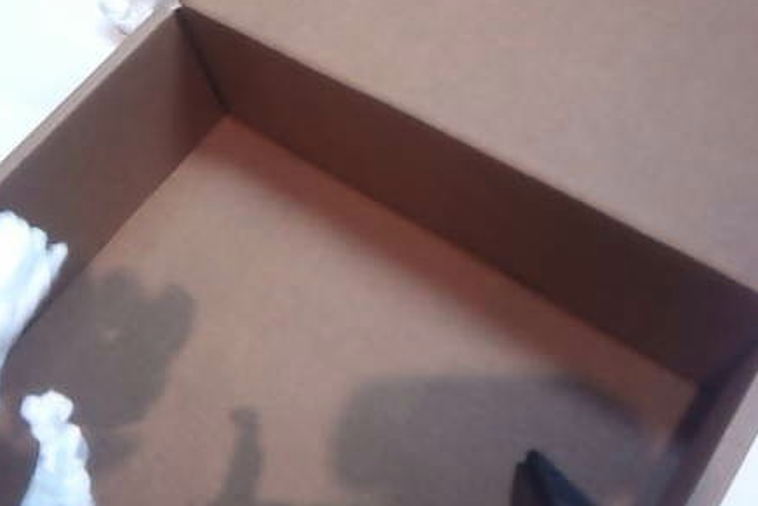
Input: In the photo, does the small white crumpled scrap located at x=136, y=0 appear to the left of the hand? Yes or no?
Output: Yes.
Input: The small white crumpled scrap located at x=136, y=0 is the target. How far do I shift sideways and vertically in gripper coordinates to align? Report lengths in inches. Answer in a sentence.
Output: Go 2.6 inches to the left and 1.3 inches down.
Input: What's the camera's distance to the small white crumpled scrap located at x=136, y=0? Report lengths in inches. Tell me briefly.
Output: About 13.4 inches from the camera.
